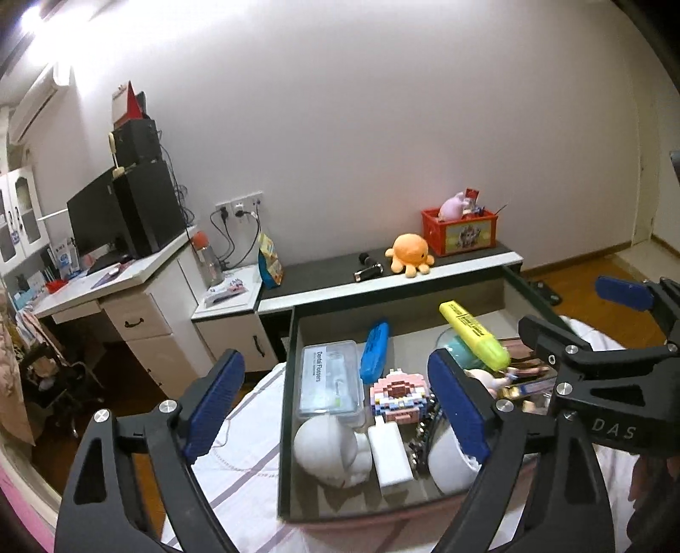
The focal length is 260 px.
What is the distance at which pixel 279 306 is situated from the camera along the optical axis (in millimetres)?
995

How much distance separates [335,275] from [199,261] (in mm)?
637

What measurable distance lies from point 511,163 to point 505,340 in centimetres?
139.7

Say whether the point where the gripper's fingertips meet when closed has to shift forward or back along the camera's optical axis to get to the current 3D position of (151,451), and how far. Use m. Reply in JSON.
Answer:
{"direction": "back", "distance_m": 0.084}

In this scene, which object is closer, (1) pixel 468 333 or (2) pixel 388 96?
(1) pixel 468 333

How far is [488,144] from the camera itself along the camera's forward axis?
1.05 metres

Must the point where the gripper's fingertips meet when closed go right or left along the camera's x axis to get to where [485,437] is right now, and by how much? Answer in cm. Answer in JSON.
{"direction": "right", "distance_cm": 4.5}

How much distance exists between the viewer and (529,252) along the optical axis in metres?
1.36

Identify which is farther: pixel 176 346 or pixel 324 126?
pixel 324 126

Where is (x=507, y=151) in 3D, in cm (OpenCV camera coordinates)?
(94.2, -69.9, 106.3)

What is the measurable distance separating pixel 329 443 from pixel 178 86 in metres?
1.43

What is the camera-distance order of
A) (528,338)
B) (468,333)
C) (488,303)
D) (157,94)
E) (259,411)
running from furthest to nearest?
1. (157,94)
2. (488,303)
3. (259,411)
4. (468,333)
5. (528,338)

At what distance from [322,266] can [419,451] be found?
108.0 centimetres

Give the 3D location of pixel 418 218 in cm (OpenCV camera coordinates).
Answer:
(41.8, -30.6, 122.9)

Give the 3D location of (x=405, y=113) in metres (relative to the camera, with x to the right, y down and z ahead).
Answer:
(0.323, -0.754, 0.984)

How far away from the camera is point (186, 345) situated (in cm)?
89.4

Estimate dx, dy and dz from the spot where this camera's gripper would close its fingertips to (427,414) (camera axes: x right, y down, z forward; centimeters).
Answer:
(7.8, 7.8, 5.8)

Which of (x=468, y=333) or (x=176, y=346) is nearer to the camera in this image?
(x=468, y=333)

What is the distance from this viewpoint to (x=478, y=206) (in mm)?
1209

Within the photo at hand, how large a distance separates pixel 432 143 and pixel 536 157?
731mm

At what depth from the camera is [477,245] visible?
1078mm

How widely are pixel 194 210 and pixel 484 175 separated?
149.4 cm

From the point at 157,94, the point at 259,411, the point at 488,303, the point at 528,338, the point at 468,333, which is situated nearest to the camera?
the point at 528,338

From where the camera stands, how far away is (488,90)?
90.5cm

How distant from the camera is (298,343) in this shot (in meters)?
0.28

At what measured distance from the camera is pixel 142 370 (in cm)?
132.7

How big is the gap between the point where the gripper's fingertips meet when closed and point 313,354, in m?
0.14
